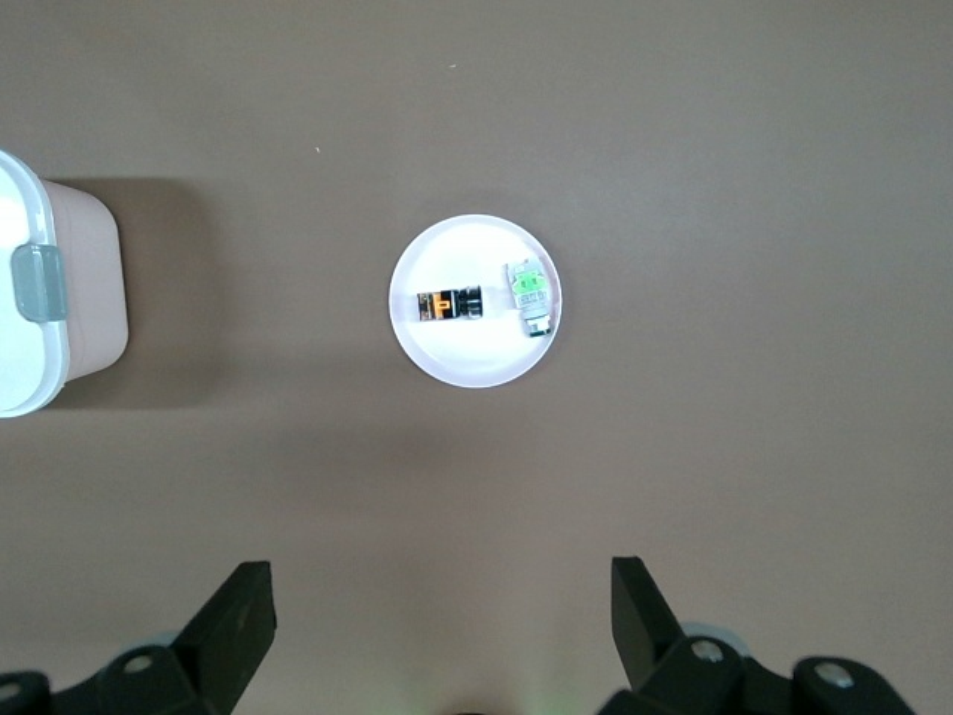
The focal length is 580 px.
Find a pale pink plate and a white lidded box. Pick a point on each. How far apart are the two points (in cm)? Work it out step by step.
Pale pink plate: at (471, 358), depth ≈ 63.7 cm
White lidded box: at (52, 298), depth ≈ 49.3 cm
Gap across the image ≈ 36.3 cm
Depth gap = 63.7 − 49.3 = 14.4 cm
Distance = √(gap across the image² + depth gap²) = √(36.3² + 14.4²) = 39.1 cm
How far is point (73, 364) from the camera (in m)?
0.54
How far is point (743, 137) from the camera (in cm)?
59.4
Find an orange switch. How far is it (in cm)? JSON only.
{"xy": [450, 306], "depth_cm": 61.7}
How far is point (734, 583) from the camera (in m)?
0.67
